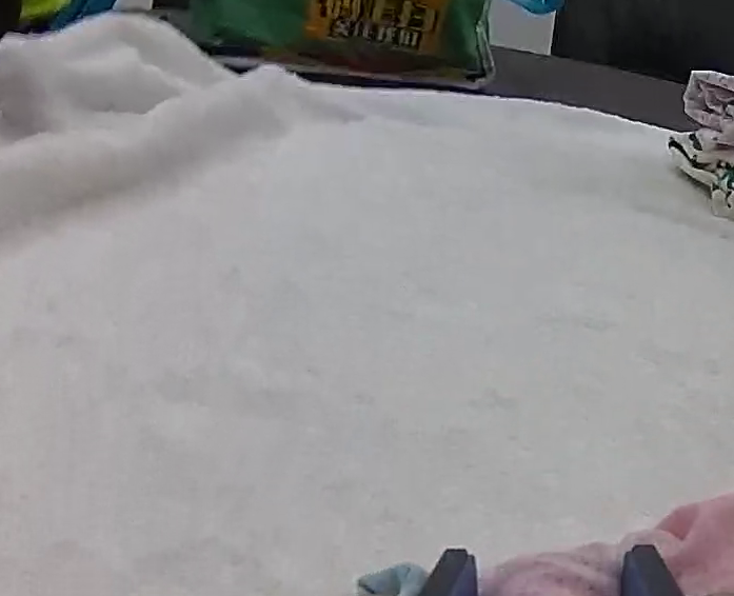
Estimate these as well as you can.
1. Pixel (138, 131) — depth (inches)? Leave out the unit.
14.7
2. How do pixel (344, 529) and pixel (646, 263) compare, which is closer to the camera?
pixel (344, 529)
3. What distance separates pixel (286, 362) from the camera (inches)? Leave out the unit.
9.8
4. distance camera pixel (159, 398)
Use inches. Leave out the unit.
8.8
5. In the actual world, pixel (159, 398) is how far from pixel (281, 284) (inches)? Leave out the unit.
3.3
